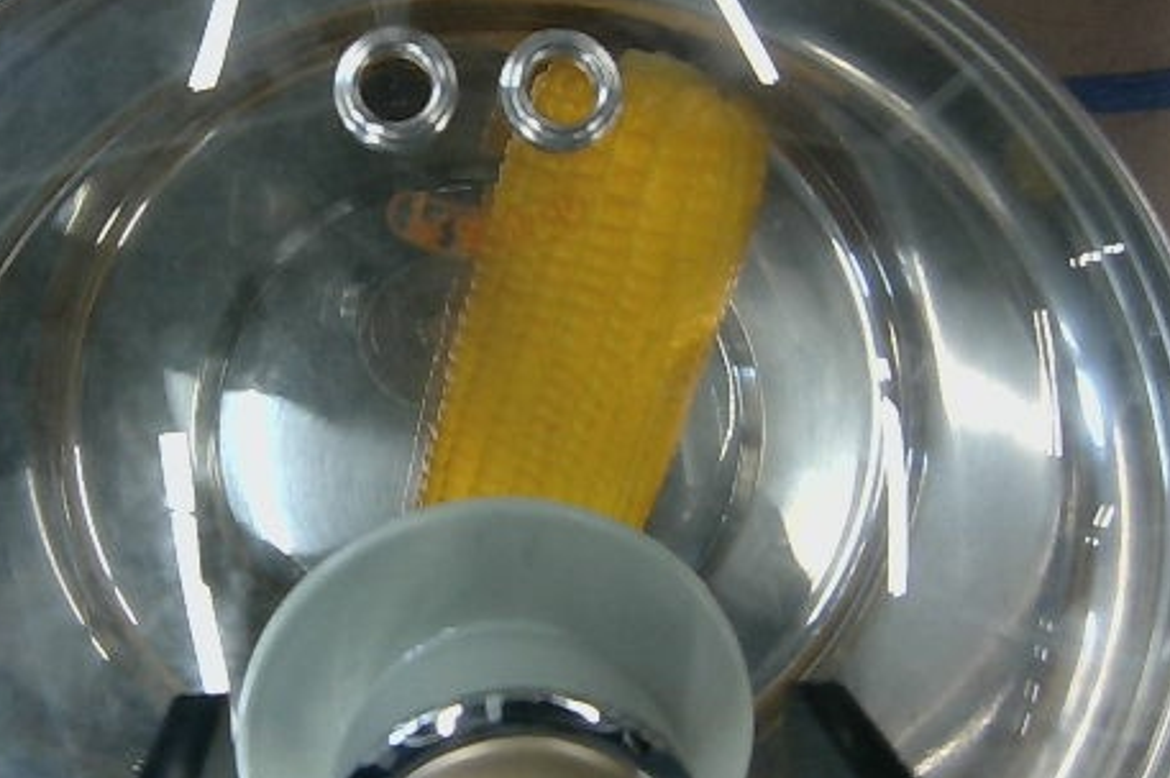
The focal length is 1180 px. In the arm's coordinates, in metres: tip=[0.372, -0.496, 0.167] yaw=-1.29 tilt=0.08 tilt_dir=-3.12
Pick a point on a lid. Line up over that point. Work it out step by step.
Lid: pixel (88, 354)
Going straight down, the gripper lands at: (505, 733)
Error right in the image ~ -0.078 m
Error up in the image ~ 0.035 m
Image right, in the arm's axes = (cos(yaw), sin(yaw)) = (cos(-1.29), sin(-1.29)) = (0.277, -0.961)
Image up, in the arm's axes = (-sin(yaw), cos(yaw)) = (0.961, 0.277)
Move = error right * image right + error up * image up = -0.078 * (0.277, -0.961) + 0.035 * (0.961, 0.277) = (0.012, 0.085) m
Target = tip + move = (0.372, -0.496) + (0.012, 0.085) = (0.384, -0.411) m
Length of the move = sqrt(0.012**2 + 0.085**2) = 0.086 m
Lined up before the move (within 0.02 m)? 0.086 >= 0.02, so no
